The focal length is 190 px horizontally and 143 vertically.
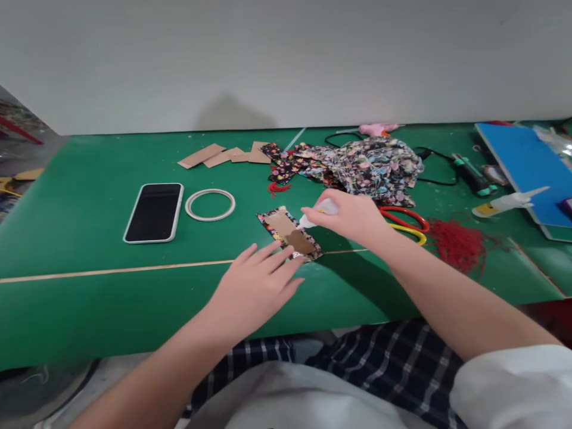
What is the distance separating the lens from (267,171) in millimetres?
410

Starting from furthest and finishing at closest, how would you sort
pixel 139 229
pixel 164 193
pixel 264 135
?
pixel 264 135 > pixel 164 193 > pixel 139 229

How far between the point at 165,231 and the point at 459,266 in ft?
1.593

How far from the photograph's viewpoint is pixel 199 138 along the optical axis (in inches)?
17.73

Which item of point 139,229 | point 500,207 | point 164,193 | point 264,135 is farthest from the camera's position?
point 264,135

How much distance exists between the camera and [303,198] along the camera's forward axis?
1.230ft

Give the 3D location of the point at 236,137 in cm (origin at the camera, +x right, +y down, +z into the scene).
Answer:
(-12.5, -26.0, 46.7)

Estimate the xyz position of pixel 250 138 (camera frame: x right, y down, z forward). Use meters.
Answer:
(-0.091, -0.255, 0.470)

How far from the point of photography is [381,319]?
0.267 m

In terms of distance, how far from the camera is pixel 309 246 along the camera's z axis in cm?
31.3

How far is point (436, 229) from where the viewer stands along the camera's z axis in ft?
1.167

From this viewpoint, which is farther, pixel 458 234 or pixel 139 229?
pixel 458 234

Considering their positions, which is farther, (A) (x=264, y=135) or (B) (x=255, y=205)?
(A) (x=264, y=135)

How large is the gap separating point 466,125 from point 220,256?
2.688 feet

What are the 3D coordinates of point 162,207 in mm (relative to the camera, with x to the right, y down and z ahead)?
(-217, -16, 312)

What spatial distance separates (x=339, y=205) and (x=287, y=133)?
38.5cm

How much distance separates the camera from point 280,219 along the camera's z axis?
13.26 inches

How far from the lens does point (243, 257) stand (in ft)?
0.756

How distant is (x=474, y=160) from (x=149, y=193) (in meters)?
0.749

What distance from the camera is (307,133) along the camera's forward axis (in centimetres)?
51.3

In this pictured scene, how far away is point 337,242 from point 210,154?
1.206 ft

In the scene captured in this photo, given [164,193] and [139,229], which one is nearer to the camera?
[139,229]

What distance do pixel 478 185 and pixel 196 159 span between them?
2.011 feet
